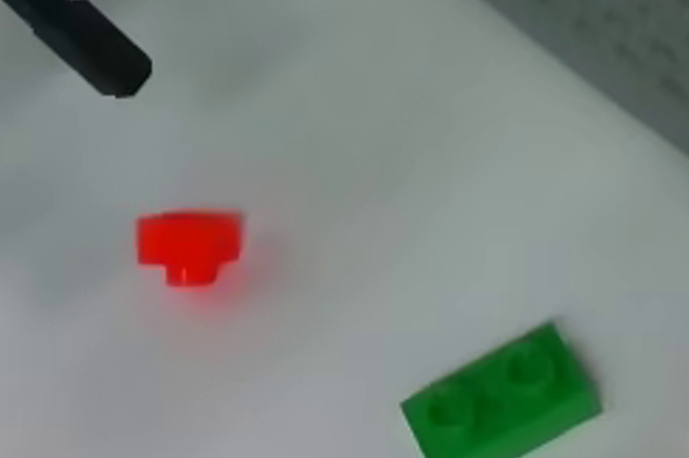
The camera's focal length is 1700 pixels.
Query: The small red block located at 187,248 — depth (centimeters)?
Result: 33.5
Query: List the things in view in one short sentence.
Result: A small red piece with a stud, a green brick with two visible studs and a black rod-like tip are seen over a whitish surface, with a grey area in the corner.
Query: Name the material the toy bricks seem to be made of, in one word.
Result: Plastic
Query: Can you estimate how long the small red block located at 187,248 is (centimeters)?
Result: 2.2
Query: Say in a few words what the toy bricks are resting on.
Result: A pale, smooth surface
